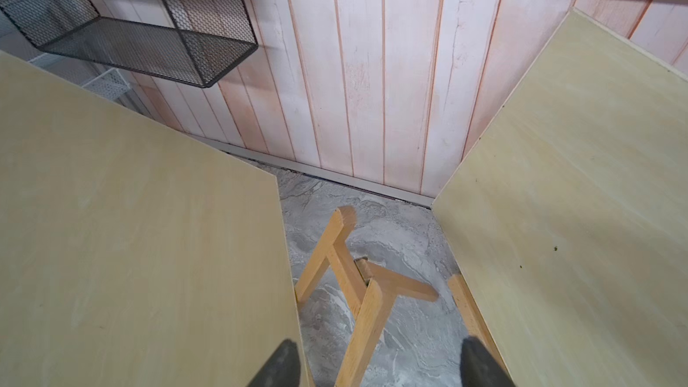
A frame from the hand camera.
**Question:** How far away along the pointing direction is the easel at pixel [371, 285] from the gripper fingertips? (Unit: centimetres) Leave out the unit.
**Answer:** 10.5

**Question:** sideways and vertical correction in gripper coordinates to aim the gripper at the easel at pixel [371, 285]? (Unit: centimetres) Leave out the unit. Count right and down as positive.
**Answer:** (-1.0, 7.2)

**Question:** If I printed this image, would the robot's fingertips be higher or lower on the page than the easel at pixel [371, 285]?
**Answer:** lower

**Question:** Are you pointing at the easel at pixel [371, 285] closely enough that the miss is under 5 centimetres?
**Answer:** no

